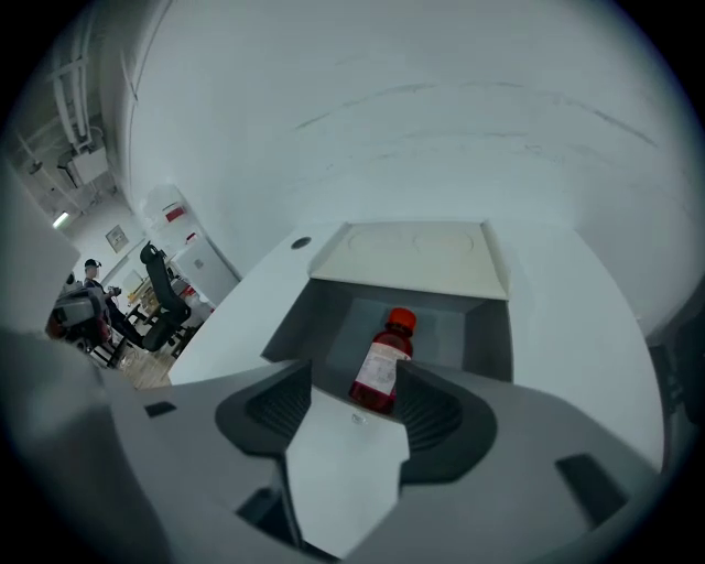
Looking through the camera, the spot at (x=423, y=412) is about 0.061 m away.
Going straight from the spot at (x=402, y=378) to the spot at (x=327, y=141) covers 0.450 m.
Compared with the spot at (x=286, y=404), the spot at (x=288, y=139) is farther from the lens by 0.275 m.
The distance from the camera to the spot at (x=262, y=196) exceeds that to the spot at (x=402, y=378) by 0.419 m.
From the lens, the spot at (x=327, y=141) is about 0.319 m away.
